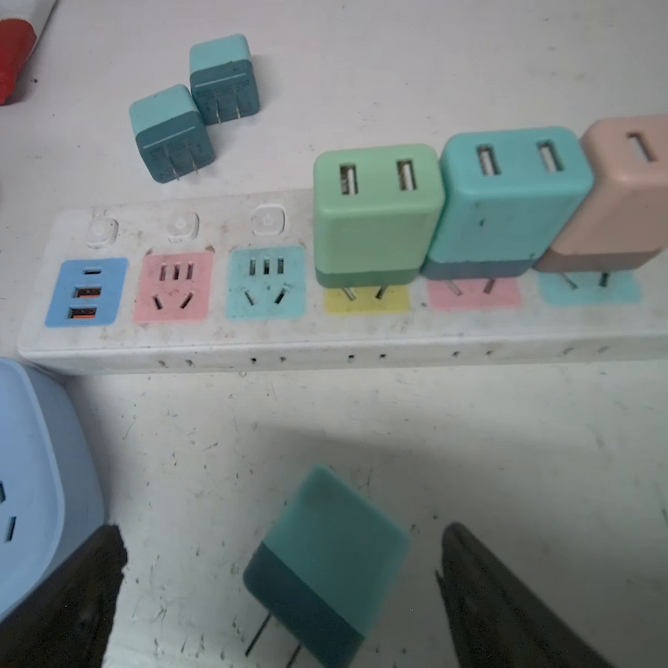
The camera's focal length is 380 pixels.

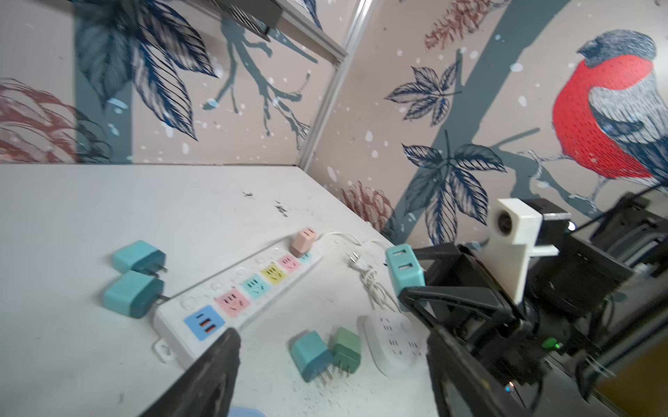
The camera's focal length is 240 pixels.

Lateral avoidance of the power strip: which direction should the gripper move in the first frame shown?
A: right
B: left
A: right
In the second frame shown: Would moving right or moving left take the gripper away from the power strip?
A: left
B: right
B: right
